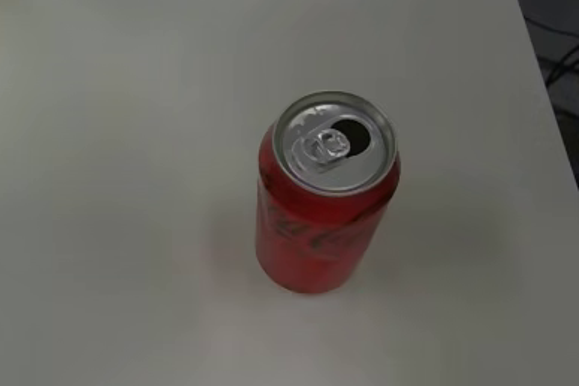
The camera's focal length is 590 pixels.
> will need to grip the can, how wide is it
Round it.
6 cm
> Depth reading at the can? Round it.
25 cm
